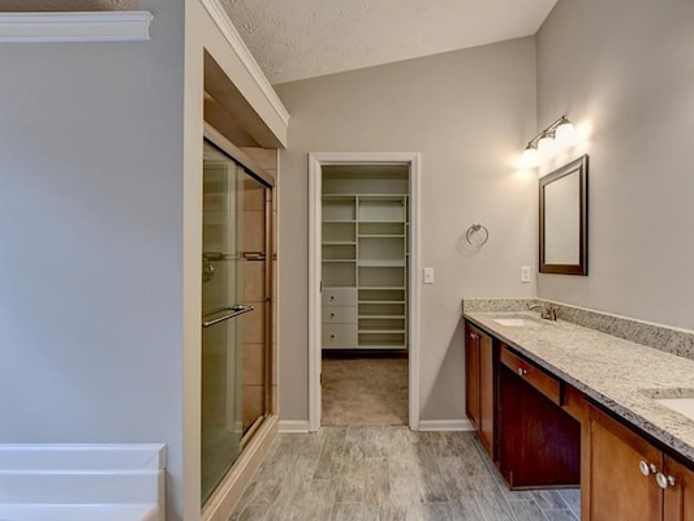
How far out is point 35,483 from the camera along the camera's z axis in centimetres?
137

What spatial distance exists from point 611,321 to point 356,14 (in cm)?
216

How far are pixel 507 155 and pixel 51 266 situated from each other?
8.94ft

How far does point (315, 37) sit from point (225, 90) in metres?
0.76

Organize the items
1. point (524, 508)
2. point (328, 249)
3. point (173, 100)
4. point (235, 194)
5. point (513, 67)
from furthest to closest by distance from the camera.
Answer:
point (328, 249), point (513, 67), point (235, 194), point (524, 508), point (173, 100)

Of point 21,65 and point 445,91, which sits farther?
point 445,91

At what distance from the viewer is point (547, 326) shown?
2097 mm

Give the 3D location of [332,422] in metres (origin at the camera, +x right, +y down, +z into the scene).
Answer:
(-0.10, 1.27, 2.88)

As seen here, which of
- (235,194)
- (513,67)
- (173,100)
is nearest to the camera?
(173,100)

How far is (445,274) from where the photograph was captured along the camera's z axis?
2.70m

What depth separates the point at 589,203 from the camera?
6.60ft

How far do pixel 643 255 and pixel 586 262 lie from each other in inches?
17.5

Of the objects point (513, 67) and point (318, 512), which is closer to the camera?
point (318, 512)

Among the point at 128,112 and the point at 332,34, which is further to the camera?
the point at 332,34

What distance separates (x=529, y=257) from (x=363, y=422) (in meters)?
1.79

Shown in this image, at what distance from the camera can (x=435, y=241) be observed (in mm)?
2699

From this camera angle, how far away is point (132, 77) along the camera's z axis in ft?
4.61

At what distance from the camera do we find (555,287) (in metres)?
2.38

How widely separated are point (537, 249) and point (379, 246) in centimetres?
261

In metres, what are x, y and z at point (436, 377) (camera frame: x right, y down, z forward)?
(0.68, 0.88, 2.71)

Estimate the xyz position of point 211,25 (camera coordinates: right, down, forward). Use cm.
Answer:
(-55, -97, 155)

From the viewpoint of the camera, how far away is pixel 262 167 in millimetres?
2768

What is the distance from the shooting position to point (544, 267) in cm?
249
